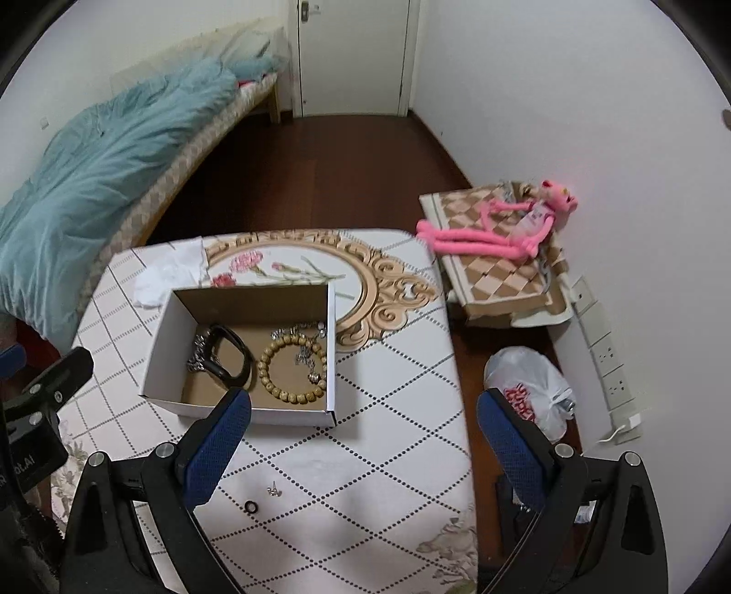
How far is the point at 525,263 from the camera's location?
0.690 m

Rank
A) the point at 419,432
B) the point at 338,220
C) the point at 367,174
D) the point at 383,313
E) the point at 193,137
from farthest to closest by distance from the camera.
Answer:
the point at 367,174
the point at 338,220
the point at 193,137
the point at 383,313
the point at 419,432

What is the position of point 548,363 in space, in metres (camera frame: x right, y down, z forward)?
(0.471, 0.133, 0.598)

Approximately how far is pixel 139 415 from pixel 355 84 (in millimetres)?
2325

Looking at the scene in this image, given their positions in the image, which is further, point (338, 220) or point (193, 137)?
point (338, 220)

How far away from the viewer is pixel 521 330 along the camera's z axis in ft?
2.643

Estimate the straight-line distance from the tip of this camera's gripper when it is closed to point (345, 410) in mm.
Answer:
143

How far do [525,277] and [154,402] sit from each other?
0.795 metres

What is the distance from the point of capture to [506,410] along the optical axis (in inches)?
3.38

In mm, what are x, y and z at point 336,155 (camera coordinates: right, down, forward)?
(-148, -877, 1417)

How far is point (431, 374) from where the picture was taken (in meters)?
0.281

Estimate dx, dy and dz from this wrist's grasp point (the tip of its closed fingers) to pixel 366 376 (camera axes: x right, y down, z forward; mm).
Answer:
(2, 29, 149)

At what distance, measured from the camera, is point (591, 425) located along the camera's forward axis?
0.505 m

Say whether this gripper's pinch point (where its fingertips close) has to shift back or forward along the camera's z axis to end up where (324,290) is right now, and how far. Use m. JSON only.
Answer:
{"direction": "forward", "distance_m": 0.130}

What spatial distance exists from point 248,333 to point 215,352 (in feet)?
0.147

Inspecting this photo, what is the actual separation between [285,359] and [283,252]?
6.22 inches

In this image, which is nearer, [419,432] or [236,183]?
[419,432]

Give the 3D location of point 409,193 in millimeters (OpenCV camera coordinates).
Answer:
(217, -548, 1226)

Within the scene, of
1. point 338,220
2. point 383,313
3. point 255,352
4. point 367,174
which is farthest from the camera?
point 367,174

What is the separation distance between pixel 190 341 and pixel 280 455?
0.538 ft

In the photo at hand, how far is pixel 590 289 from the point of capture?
21.21 inches

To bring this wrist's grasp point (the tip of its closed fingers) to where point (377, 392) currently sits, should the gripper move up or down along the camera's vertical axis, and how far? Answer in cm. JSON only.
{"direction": "down", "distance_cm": 4.4}

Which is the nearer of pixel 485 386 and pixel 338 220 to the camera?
pixel 485 386

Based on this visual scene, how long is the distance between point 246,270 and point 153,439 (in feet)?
0.804

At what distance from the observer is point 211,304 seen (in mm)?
268

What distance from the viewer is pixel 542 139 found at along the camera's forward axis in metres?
0.606

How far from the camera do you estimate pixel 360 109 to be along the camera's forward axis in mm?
1833
